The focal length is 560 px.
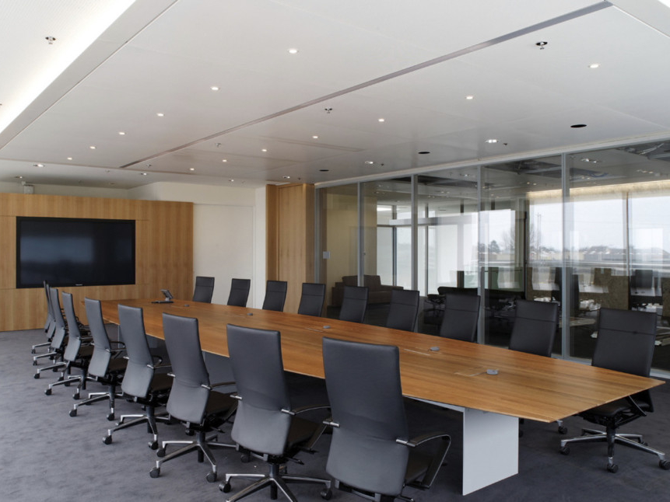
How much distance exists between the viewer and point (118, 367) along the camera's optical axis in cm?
484

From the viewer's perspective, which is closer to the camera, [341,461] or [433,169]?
[341,461]

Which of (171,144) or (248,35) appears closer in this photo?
(248,35)

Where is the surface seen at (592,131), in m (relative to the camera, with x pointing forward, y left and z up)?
(6.55, -2.96, 1.37)

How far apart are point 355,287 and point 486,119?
7.87 ft

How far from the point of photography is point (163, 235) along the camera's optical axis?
1209cm

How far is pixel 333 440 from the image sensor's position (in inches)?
111

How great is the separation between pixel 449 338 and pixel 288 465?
213 cm

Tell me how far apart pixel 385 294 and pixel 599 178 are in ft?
14.2

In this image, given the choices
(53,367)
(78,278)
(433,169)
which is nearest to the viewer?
(53,367)

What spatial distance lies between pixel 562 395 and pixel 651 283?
465cm

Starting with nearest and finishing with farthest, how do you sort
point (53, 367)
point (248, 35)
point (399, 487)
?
point (399, 487) → point (248, 35) → point (53, 367)

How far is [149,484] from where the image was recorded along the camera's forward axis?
348 cm

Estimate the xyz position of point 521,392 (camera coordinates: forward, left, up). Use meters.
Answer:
(3.03, -0.99, -0.75)

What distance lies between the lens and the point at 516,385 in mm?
3168

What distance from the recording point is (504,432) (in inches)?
121

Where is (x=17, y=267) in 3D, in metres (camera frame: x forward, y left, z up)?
(10.55, 6.03, -0.32)

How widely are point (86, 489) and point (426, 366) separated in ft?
7.35

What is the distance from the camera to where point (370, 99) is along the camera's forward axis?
5134mm

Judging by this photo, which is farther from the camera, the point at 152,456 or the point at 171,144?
the point at 171,144

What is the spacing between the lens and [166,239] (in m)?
12.1

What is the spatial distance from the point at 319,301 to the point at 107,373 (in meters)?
3.14

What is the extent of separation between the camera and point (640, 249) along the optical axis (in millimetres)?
6922
